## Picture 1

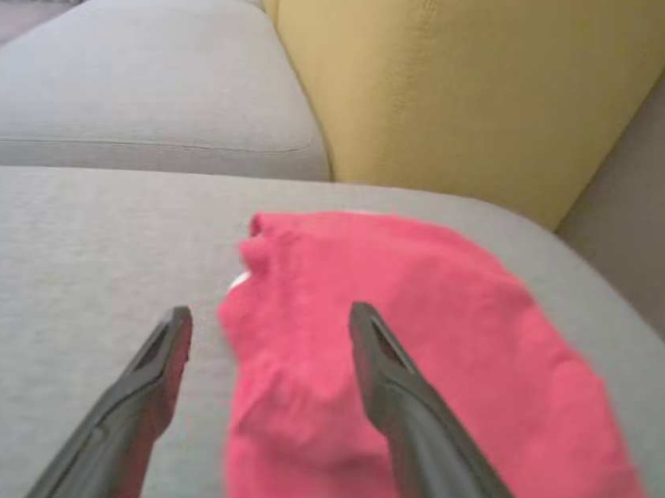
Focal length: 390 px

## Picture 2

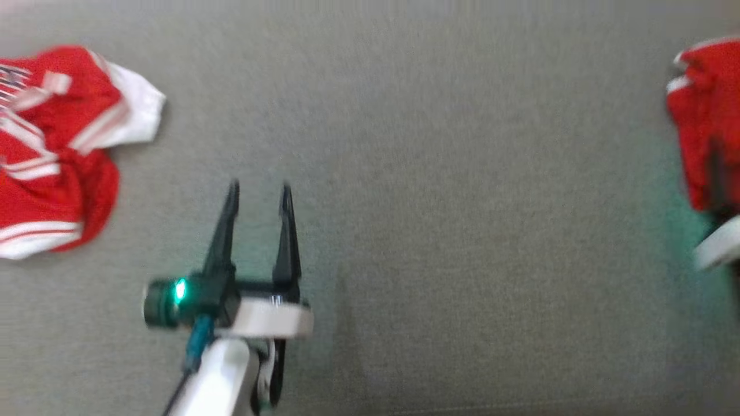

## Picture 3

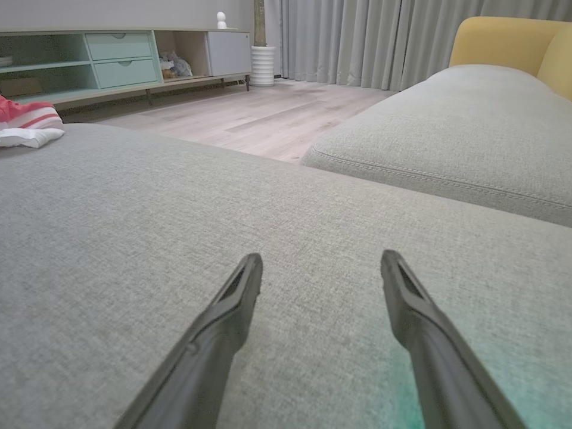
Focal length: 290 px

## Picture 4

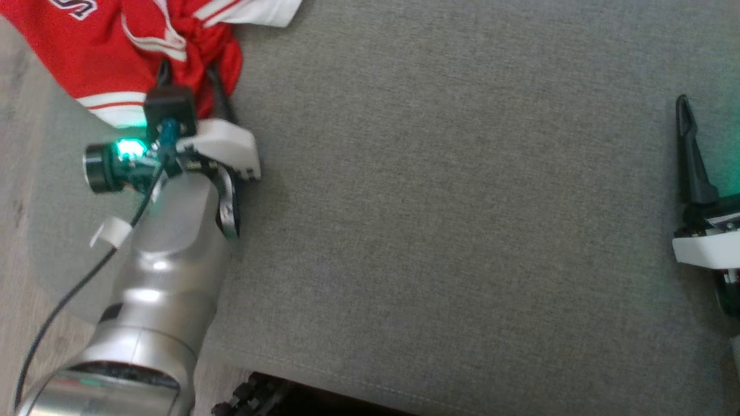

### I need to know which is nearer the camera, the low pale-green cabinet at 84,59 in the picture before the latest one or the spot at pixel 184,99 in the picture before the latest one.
Should be the low pale-green cabinet at 84,59 in the picture before the latest one.

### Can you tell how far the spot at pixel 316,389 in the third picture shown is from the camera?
I'd say 83 mm.

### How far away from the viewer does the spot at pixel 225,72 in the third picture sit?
The depth is 2699 mm.

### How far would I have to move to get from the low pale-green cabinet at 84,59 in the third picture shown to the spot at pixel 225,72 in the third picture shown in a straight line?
It's about 1113 mm.

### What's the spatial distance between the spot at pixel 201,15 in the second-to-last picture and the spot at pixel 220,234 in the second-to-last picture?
Around 3199 mm, point to point.

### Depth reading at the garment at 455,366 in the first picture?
164 mm from the camera.

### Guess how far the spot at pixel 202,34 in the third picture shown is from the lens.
The camera is 2459 mm from the spot at pixel 202,34 in the third picture shown.

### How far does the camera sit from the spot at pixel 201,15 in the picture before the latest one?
The camera is 2751 mm from the spot at pixel 201,15 in the picture before the latest one.

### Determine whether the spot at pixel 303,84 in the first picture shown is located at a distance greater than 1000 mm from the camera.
No.

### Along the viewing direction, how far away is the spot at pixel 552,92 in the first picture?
The camera is 456 mm from the spot at pixel 552,92 in the first picture.

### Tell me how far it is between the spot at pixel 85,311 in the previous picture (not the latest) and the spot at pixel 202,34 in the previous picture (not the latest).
About 2807 mm.

